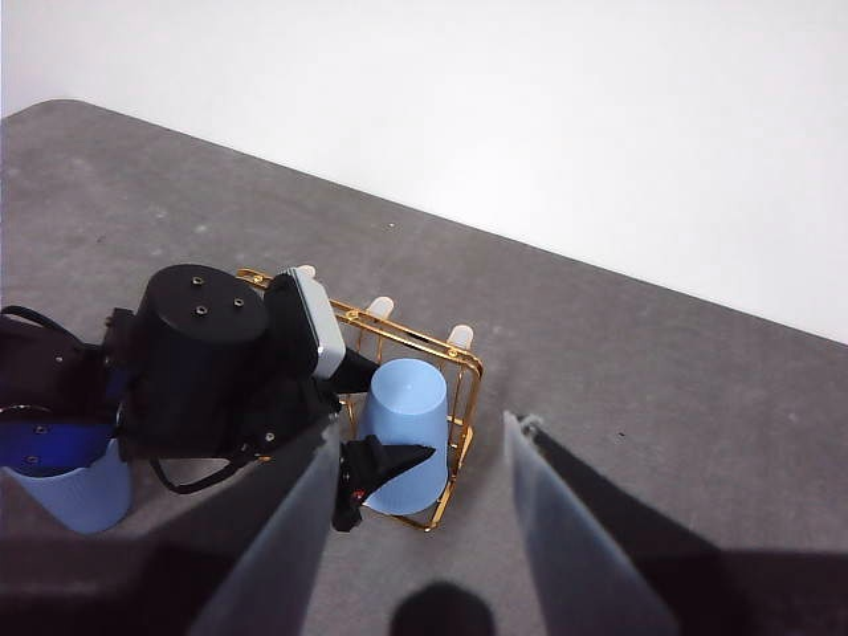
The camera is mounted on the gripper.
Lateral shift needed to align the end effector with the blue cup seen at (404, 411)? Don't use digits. left by two centimetres
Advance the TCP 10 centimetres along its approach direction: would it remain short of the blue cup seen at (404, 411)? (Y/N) Y
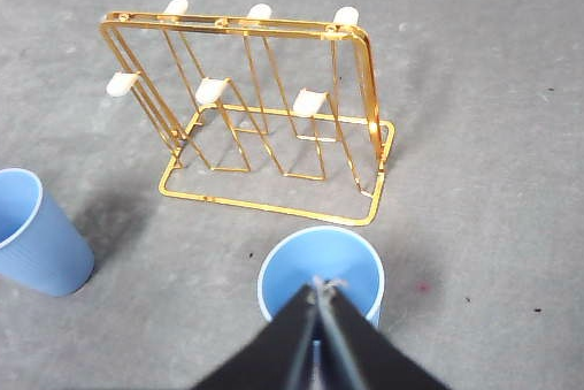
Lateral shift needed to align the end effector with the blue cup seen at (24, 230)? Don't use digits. left by twenty-three centimetres
